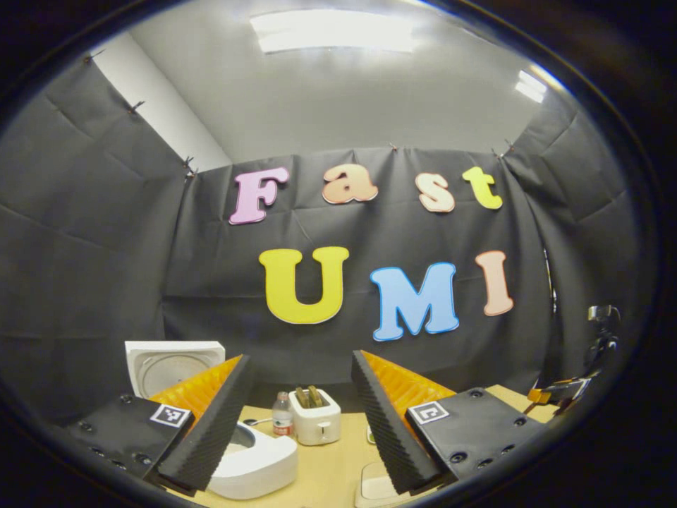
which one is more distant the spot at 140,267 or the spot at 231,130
The spot at 231,130
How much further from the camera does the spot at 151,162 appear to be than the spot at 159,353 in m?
0.448 meters
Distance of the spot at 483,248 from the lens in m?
0.859 meters
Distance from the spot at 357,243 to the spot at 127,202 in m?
1.040 meters
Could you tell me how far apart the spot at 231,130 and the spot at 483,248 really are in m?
2.955 meters
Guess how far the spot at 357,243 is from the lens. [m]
0.895 meters
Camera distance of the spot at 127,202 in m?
0.634 meters
